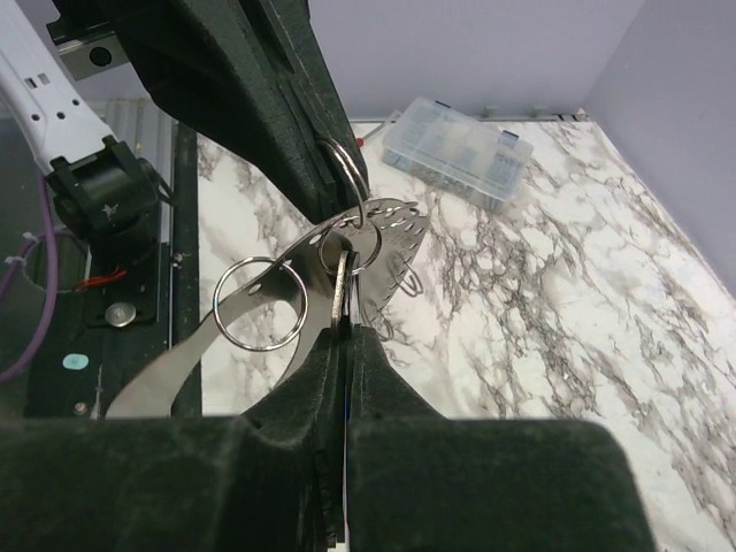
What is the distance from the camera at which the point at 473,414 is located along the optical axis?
476mm

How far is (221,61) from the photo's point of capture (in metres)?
0.10

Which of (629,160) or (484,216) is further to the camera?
(629,160)

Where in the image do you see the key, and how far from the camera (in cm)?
(342,290), 12.6 cm

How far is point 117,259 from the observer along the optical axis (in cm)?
49.2

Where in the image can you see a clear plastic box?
(458, 147)

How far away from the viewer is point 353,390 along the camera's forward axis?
91mm

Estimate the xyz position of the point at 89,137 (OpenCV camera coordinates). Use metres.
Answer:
(-0.252, -0.127, 0.398)

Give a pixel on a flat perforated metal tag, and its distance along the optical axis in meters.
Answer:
(391, 224), 0.123 meters

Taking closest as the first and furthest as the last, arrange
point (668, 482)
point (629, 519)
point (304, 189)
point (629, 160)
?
point (629, 519)
point (304, 189)
point (668, 482)
point (629, 160)

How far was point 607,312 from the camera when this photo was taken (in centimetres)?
58.2

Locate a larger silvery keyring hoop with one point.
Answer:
(262, 303)

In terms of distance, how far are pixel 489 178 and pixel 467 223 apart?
0.07 meters

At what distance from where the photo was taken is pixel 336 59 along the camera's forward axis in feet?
2.27

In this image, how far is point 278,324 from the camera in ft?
1.65

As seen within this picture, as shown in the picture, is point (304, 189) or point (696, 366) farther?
point (696, 366)

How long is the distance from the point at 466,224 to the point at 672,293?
0.986ft

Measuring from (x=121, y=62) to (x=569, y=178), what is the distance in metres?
0.72

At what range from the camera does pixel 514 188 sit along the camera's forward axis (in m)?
0.63

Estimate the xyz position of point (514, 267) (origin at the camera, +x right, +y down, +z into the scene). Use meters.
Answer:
(0.191, -0.016, 0.601)

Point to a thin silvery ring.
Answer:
(350, 173)

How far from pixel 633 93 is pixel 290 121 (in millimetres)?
868
